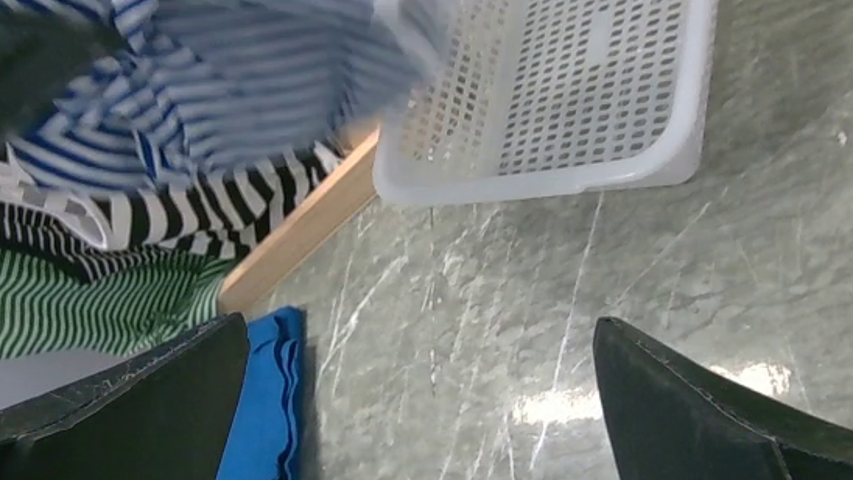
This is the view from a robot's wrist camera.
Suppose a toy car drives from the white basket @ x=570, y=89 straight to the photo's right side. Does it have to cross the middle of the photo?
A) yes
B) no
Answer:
B) no
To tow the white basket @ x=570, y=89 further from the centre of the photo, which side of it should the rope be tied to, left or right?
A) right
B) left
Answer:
A) right
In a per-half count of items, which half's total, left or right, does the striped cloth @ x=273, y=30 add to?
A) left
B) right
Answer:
A) left
